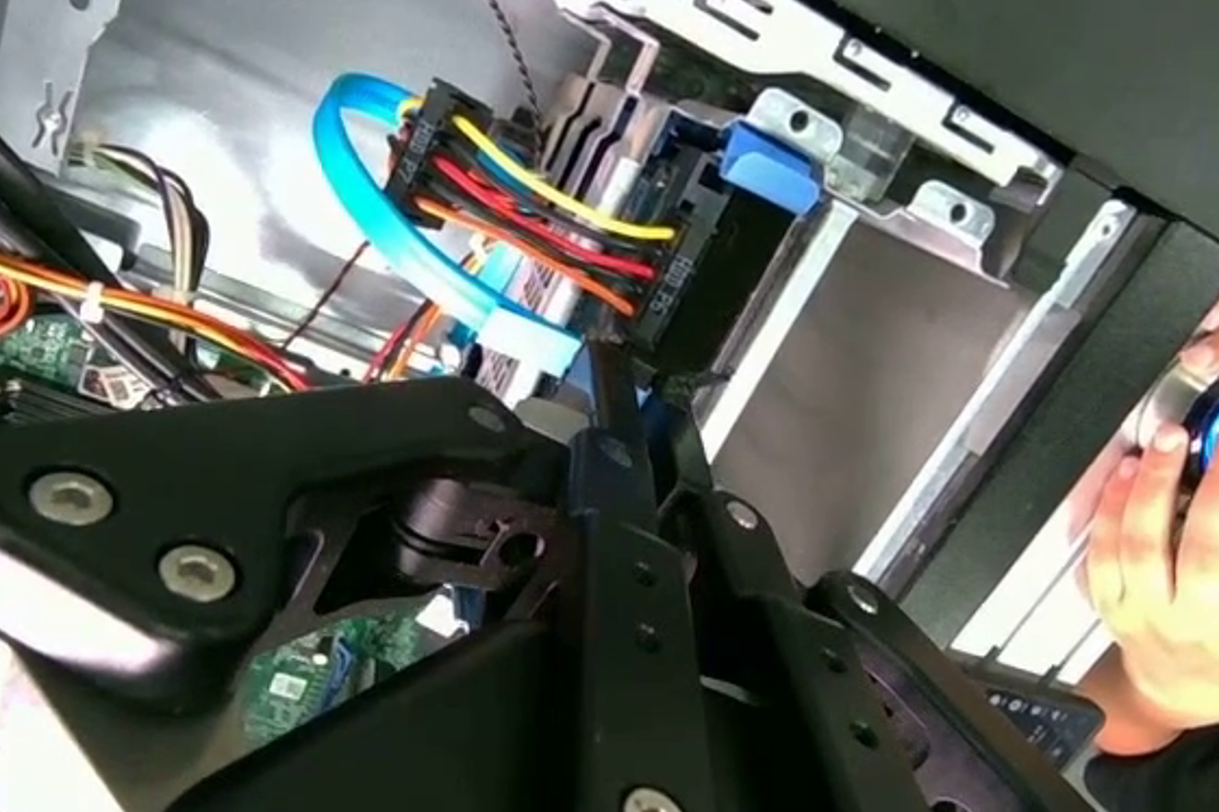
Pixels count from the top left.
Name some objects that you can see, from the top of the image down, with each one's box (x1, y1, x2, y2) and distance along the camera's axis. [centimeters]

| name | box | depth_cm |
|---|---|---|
| black power connector | [385, 80, 493, 230] | 14.7 |
| black power connector | [626, 141, 791, 376] | 15.9 |

